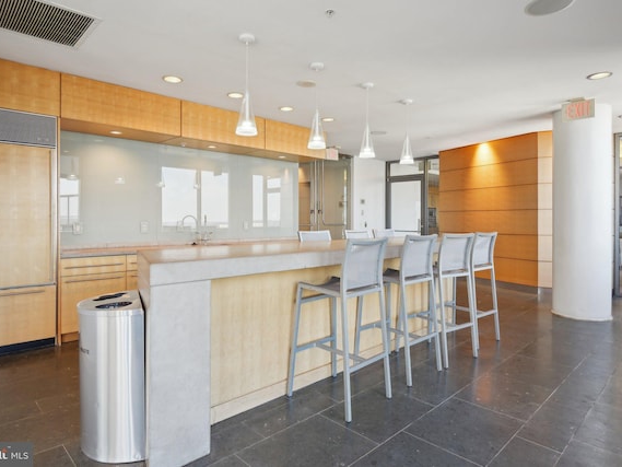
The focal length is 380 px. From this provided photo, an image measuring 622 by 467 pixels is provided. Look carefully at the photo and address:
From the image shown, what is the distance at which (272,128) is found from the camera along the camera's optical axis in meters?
5.55

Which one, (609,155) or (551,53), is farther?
(609,155)

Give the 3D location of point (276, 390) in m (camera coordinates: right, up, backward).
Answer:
(-0.24, -1.08, -2.63)

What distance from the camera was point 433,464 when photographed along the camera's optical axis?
1.94 metres

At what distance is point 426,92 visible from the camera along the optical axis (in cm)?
436

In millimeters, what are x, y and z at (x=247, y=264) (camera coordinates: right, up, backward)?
(-356, -172, -2147)

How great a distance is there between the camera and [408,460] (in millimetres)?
1960

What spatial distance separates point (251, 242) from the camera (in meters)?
5.77

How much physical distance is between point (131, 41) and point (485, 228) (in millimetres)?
6497

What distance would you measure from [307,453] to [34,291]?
3.06m

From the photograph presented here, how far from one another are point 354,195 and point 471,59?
5.39m

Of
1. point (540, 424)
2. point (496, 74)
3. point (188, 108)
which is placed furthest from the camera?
point (188, 108)

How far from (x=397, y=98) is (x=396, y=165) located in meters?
5.04

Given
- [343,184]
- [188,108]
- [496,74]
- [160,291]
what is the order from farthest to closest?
[343,184] → [188,108] → [496,74] → [160,291]

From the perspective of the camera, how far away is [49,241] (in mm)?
3648

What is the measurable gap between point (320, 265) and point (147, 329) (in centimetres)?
111

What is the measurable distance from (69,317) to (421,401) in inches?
134

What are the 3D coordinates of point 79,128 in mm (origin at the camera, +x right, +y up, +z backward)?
(-2523, 1142, -4150)

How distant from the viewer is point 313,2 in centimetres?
254

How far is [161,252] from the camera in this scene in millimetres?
2399

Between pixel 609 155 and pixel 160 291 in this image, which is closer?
pixel 160 291

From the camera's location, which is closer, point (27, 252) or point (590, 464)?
point (590, 464)

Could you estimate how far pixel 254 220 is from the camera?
19.9 ft
